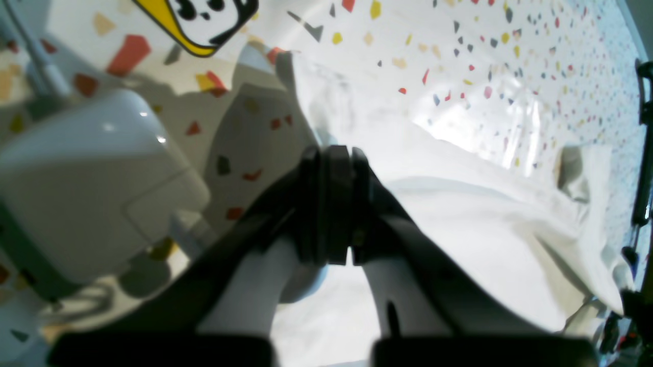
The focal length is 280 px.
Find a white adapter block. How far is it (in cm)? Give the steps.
Position in the image: (87, 188)
Edge pixels: (48, 118), (143, 249)
Size in the image = sqrt((143 - 48)^2 + (249 - 118)^2) = 162 px
Real size: about 5.5 cm
Distance from the camera = focal length * real size / size in the image = 280 * 5.5 / 162 = 9.5 cm
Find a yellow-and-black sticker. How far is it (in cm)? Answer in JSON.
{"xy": [203, 20], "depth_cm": 13.4}
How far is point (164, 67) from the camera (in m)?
0.13
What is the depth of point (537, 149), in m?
0.32
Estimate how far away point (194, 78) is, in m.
0.13
